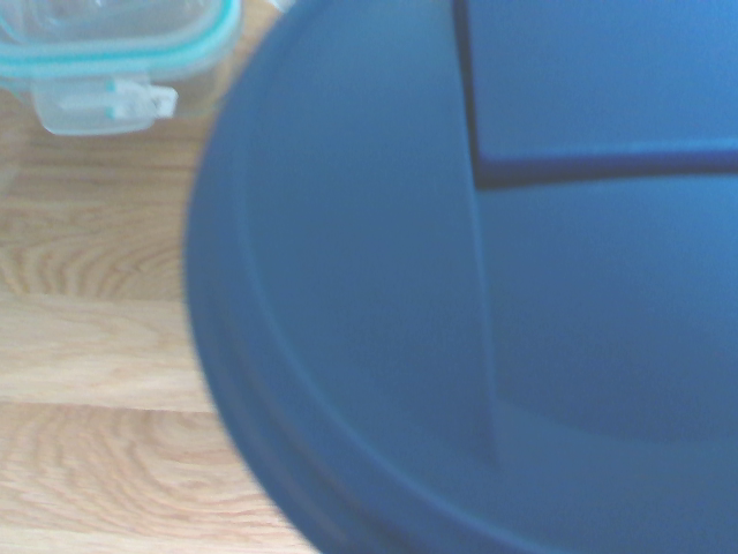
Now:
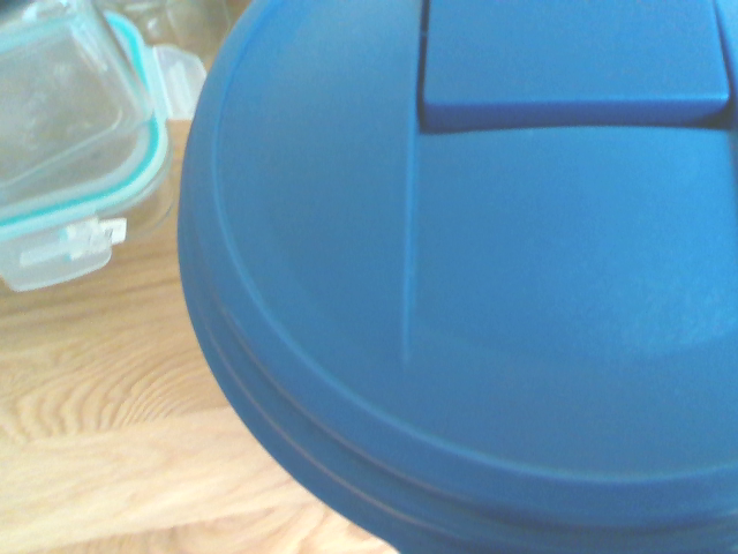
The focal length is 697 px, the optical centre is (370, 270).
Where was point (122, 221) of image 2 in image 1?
[172, 92]
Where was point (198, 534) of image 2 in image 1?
[173, 425]
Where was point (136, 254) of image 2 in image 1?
[178, 134]
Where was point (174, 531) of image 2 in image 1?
[149, 415]
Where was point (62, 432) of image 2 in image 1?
[61, 291]
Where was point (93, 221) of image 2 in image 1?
[144, 81]
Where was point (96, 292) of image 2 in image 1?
[129, 163]
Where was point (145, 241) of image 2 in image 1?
[191, 125]
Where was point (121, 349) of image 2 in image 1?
[141, 224]
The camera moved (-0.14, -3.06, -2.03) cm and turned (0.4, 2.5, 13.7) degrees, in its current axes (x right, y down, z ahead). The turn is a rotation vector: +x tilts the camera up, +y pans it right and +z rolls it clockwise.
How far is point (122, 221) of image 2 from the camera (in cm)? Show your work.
Same point in image 1: (172, 92)
Lens distortion: small
With the camera's turn undone = (172, 92) rotated by (-0.4, -2.5, -13.7) degrees = (103, 151)
Disparity in y = 151 − 221 = -70 px
Pixels from centre = 151 − 270 = -119 px
Depth = (focal length × move down − pixels from centre × move ahead) / disparity = (697 × (-3.06) − (-119) × (-2.03)) / (-70) = (-2132.82 − 241.57) / (-70) = -2374.39 / (-70) = 33.9 cm
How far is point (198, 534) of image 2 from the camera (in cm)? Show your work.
Same point in image 1: (173, 425)
Lens distortion: small
With the camera's turn undone = (173, 425) rotated by (-0.4, -2.5, -13.7) degrees = (183, 479)
Disparity in y = 479 − 534 = -55 px
Pixels from centre = 479 − 270 = 209 px
Depth = (focal length × move down − pixels from centre × move ahead) / disparity = (697 × (-3.06) − 209 × (-2.03)) / (-55) = (-2132.82 − (-424.27)) / (-55) = -1708.55 / (-55) = 31.1 cm
